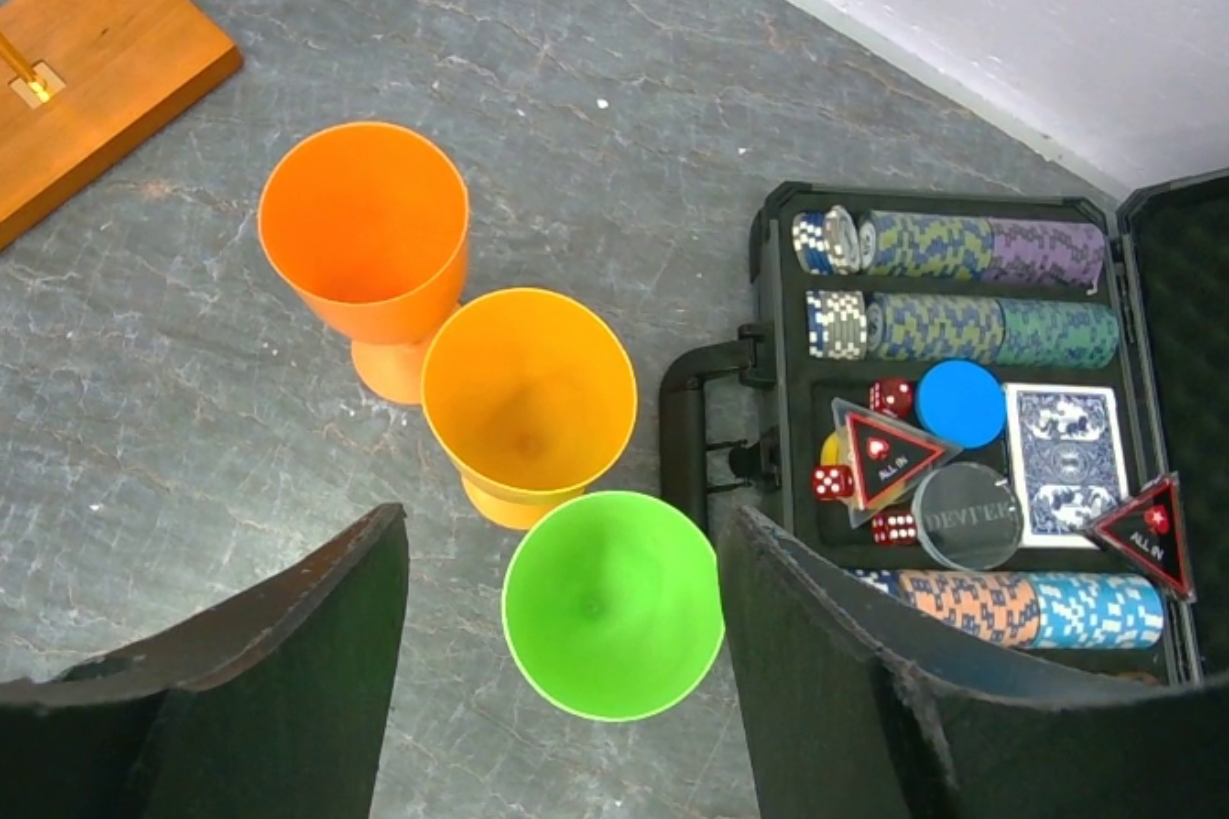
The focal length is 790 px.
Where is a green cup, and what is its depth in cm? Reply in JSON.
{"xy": [610, 600], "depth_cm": 35.4}
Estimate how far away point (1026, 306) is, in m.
0.44
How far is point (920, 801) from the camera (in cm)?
6.5
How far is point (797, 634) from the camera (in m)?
0.10
